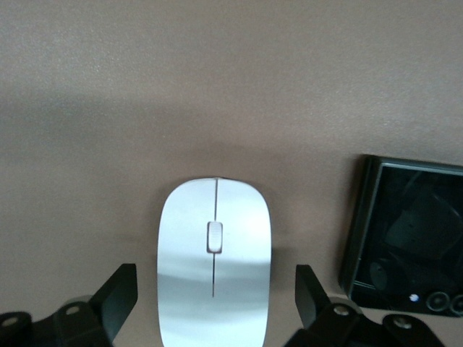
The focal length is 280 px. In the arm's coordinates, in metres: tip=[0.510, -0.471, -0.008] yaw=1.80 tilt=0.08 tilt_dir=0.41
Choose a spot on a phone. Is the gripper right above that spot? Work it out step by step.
Phone: at (406, 238)
Spot straight below the gripper: (216, 282)
Error right in the picture ≈ 0.100 m
Error up in the picture ≈ 0.030 m
Picture right, in the arm's axes = (cos(yaw), sin(yaw)) = (cos(1.80), sin(1.80)) = (-0.227, 0.974)
Picture up, in the arm's axes = (-sin(yaw), cos(yaw)) = (-0.974, -0.227)
Move = error right × picture right + error up × picture up = 0.100 × (-0.227, 0.974) + 0.030 × (-0.974, -0.227) = (-0.052, 0.091) m
Goal = tip + move = (0.510, -0.471) + (-0.052, 0.091) = (0.458, -0.380) m
Distance to move = √((-0.052)² + 0.091²) = 0.105 m
Lined up (within 0.02 m)? 0.105 ≥ 0.02, so no
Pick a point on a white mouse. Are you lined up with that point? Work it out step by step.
White mouse: at (214, 267)
Spot straight below the gripper: (216, 282)
Error right in the picture ≈ 0.001 m
Error up in the picture ≈ 0.022 m
Picture right, in the arm's axes = (cos(yaw), sin(yaw)) = (cos(1.80), sin(1.80)) = (-0.227, 0.974)
Picture up, in the arm's axes = (-sin(yaw), cos(yaw)) = (-0.974, -0.227)
Move = error right × picture right + error up × picture up = 0.001 × (-0.227, 0.974) + 0.022 × (-0.974, -0.227) = (-0.022, -0.004) m
Goal = tip + move = (0.510, -0.471) + (-0.022, -0.004) = (0.488, -0.475) m
Distance to move = √((-0.022)² + (-0.004)²) = 0.022 m
Lined up (within 0.02 m)? 0.022 ≥ 0.02, so no
